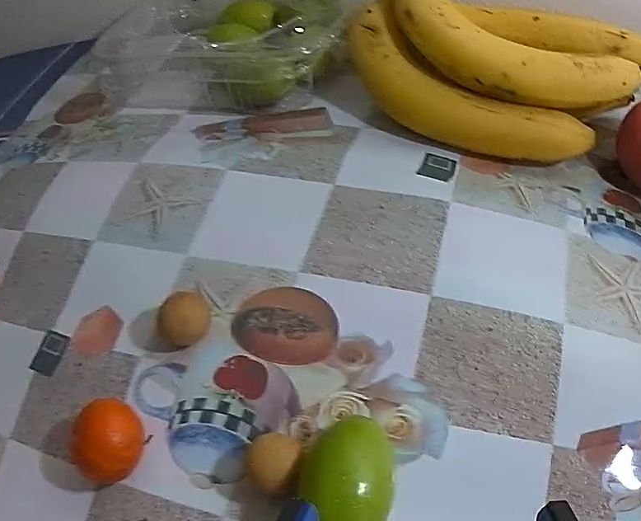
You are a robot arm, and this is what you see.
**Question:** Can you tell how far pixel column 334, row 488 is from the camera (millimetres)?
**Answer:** 162

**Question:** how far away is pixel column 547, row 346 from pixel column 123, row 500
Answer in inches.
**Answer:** 8

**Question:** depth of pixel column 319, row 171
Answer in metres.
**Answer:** 0.30

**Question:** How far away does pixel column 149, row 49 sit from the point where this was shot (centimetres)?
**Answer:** 33

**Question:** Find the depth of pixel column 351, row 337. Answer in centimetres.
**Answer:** 23

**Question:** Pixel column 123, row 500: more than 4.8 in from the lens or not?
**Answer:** yes

